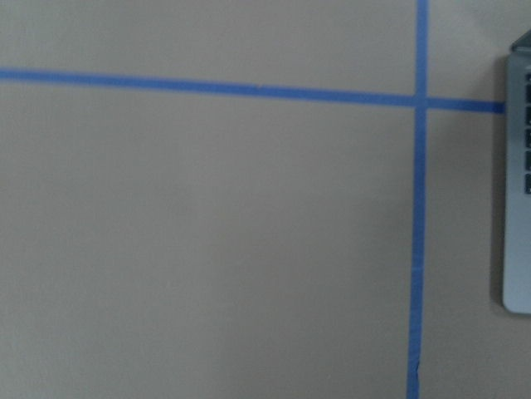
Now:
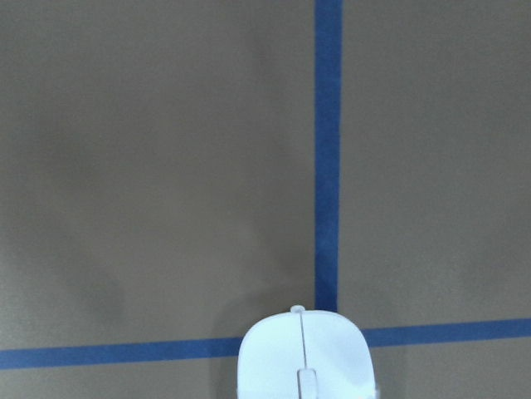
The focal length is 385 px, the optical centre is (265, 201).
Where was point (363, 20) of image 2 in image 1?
out of view
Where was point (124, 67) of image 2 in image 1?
out of view
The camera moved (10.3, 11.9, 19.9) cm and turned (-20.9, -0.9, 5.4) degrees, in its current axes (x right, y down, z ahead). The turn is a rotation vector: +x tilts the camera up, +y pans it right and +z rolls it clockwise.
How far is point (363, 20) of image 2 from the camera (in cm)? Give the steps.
Match in image 1: out of view, so can't triangulate
Depth ≈ 13.9 cm
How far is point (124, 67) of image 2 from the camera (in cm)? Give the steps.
Match in image 1: out of view, so can't triangulate
Depth ≈ 14.0 cm
